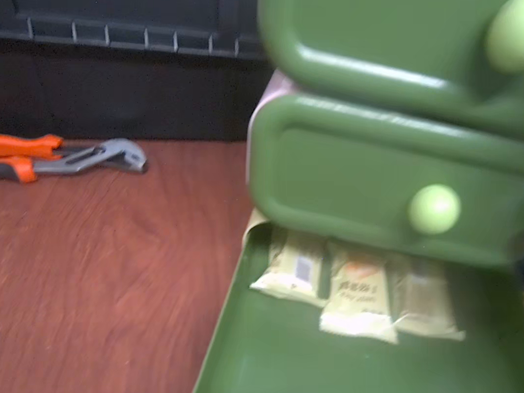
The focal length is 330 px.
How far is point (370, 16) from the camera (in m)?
0.127
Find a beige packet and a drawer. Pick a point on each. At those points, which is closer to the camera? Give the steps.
Beige packet: pixel (356, 314), depth ≈ 23.4 cm
Drawer: pixel (346, 162), depth ≈ 16.4 cm
Depths: 16.4 < 23.4
Closer to the camera: drawer
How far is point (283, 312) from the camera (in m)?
0.239
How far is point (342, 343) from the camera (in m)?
0.228
